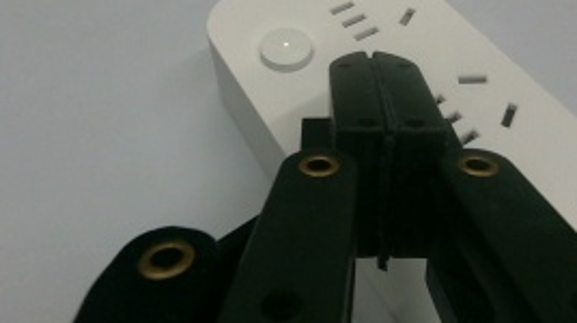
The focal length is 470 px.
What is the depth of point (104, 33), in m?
0.182
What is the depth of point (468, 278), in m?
0.069
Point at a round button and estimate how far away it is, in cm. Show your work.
Location: (285, 50)
Edges: (259, 49), (311, 49)
Apparent size = 311 − 259 = 52 px
Actual size ≈ 1.4 cm
Distance from the camera = focal length × actual size / apparent size = 470 × 1.4 / 52 = 12.7 cm
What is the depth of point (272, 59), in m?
0.127
